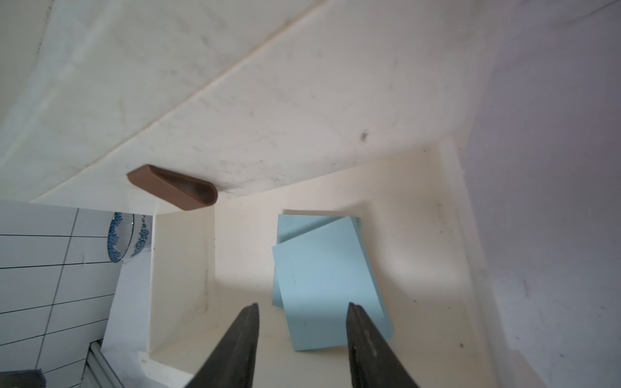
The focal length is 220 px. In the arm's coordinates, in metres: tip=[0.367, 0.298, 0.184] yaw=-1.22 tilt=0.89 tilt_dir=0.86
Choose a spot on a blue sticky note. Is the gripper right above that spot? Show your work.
Blue sticky note: at (330, 288)
Spot straight below the gripper: (351, 298)
Error right in the picture ~ -0.015 m
Error up in the picture ~ 0.005 m
Picture right, in the arm's axes = (cos(yaw), sin(yaw)) = (cos(-1.22), sin(-1.22)) = (0.344, -0.939)
Picture up, in the arm's axes = (-sin(yaw), cos(yaw)) = (0.939, 0.344)
Move = error right * picture right + error up * picture up = -0.015 * (0.344, -0.939) + 0.005 * (0.939, 0.344) = (0.000, 0.016) m
Target = tip + move = (0.367, 0.298) + (0.000, 0.016) = (0.367, 0.314) m
Distance to move = sqrt(0.000**2 + 0.016**2) = 0.016 m
Lined up (within 0.02 m)? 0.016 < 0.02, so yes
